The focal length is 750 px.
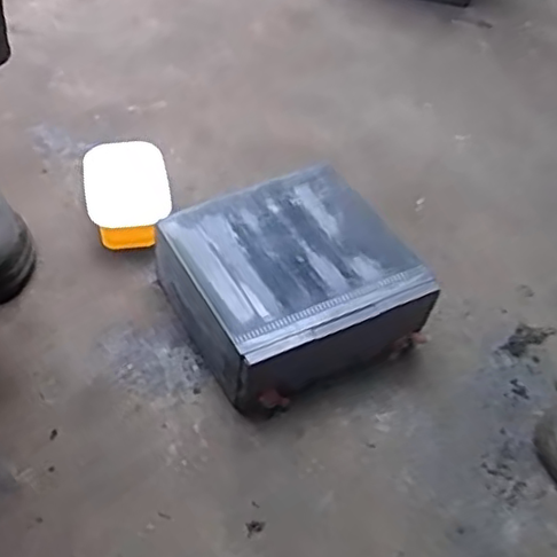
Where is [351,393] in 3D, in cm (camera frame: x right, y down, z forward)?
(6.0, 9.9, 65.5)

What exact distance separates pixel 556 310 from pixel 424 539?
0.27 metres

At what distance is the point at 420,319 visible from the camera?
675 millimetres

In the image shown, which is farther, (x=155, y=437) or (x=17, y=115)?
(x=17, y=115)

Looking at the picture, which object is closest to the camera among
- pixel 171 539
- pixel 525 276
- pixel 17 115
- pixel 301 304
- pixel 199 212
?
pixel 171 539

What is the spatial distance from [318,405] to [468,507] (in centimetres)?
13.7

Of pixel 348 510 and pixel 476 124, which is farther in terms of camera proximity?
pixel 476 124

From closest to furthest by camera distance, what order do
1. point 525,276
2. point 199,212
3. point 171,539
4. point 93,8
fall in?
point 171,539, point 199,212, point 525,276, point 93,8

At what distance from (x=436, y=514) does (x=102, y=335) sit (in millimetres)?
316

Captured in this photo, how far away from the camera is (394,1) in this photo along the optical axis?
3.616ft

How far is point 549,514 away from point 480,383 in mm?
121

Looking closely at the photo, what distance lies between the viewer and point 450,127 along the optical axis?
0.92 m

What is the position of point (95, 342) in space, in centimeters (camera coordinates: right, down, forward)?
(-16.7, 5.8, 66.5)

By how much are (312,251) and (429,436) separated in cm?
18.0

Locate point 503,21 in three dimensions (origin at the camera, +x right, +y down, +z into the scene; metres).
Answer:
(0.294, -0.343, 1.069)

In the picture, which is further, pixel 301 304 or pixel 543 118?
pixel 543 118

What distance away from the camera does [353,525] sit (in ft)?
1.93

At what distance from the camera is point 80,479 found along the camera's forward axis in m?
0.58

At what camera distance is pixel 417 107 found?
926mm

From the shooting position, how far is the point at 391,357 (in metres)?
0.68

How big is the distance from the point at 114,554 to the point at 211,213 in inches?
11.78

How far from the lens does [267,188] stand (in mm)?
704

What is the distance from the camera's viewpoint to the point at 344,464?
619 mm
